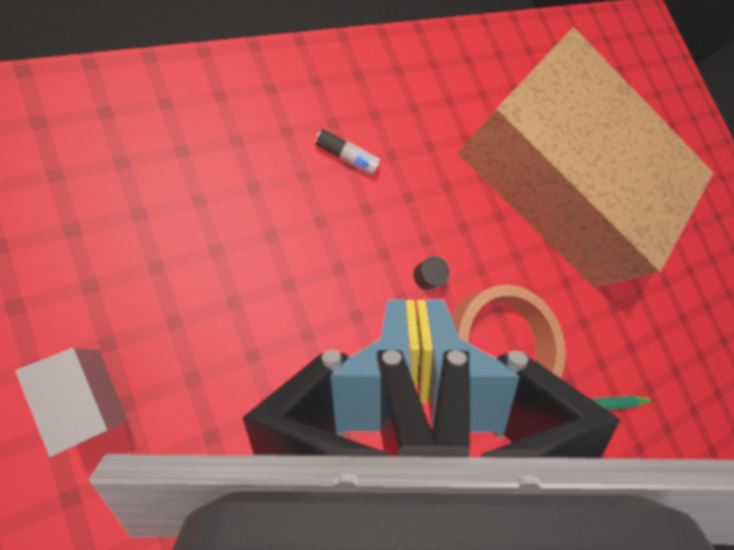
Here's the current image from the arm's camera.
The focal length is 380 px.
Verify: the block at x=71, y=398 has smaller depth from the camera than the battery at x=346, y=151.
[A] No
[B] Yes
[B] Yes
Guess how far the cap at x=431, y=272 is from the lens.
[A] 28 cm
[B] 18 cm
[A] 28 cm
How much extra depth does the spot at x=617, y=272 have over the spot at x=0, y=459?
[A] 6 cm
[B] 4 cm
[C] 10 cm
[C] 10 cm
how far away is the box at x=590, y=166 from the camera in this shot
[A] 29 cm
[B] 47 cm
[C] 17 cm
[D] 11 cm
[A] 29 cm
Camera distance of the spot at x=681, y=128?
[A] 42 cm
[B] 24 cm
[C] 73 cm
[D] 14 cm
[A] 42 cm
What depth would a depth sensor at the camera report for the spot at x=255, y=162?
[A] 75 cm
[B] 122 cm
[C] 29 cm
[D] 47 cm
[C] 29 cm
Work out how far the spot at x=335, y=334 is from the camera's viewpoint.
[A] 14 cm
[B] 27 cm
[C] 20 cm
[B] 27 cm
